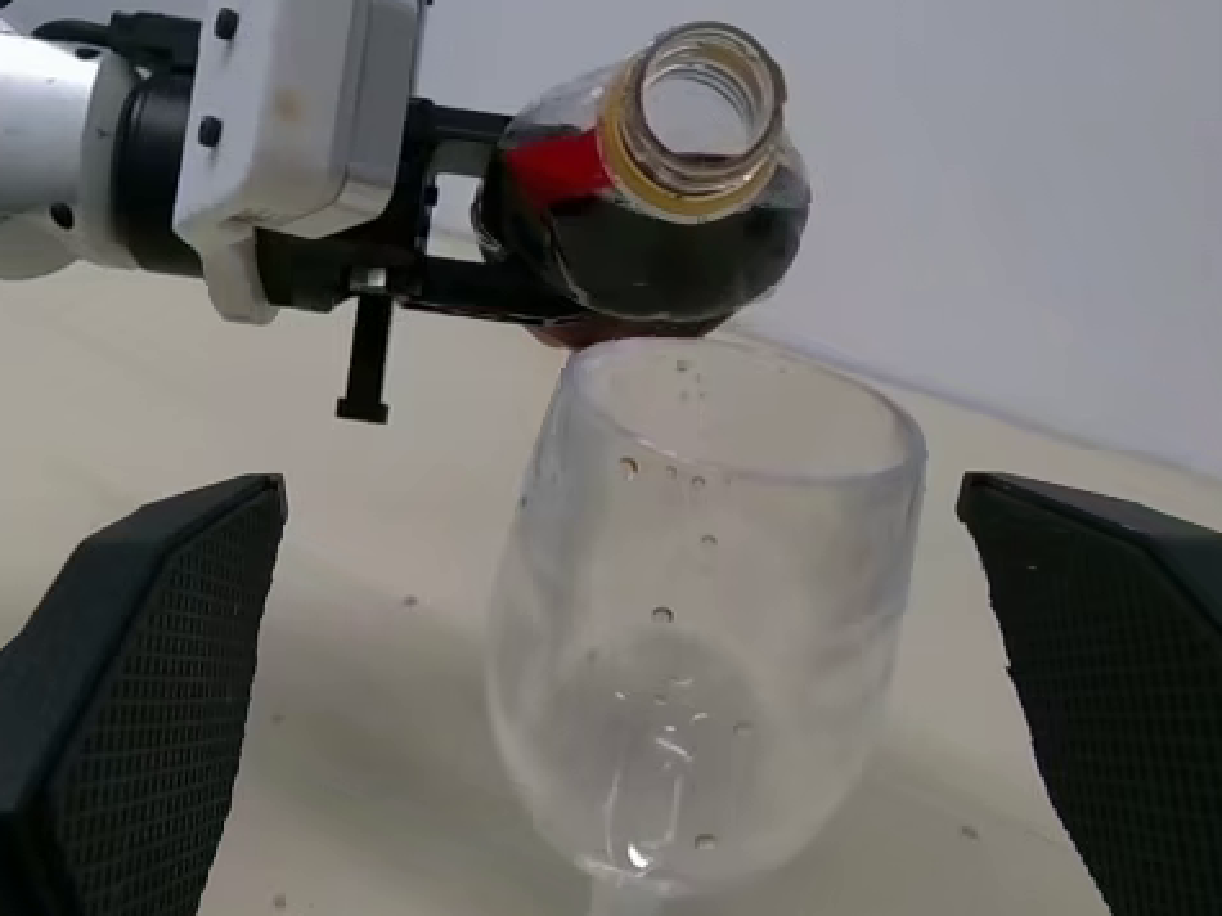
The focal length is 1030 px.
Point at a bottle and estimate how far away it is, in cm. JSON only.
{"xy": [644, 183], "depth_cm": 17.4}
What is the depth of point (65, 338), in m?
0.58
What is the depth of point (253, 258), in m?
0.21
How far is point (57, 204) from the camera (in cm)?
22.3
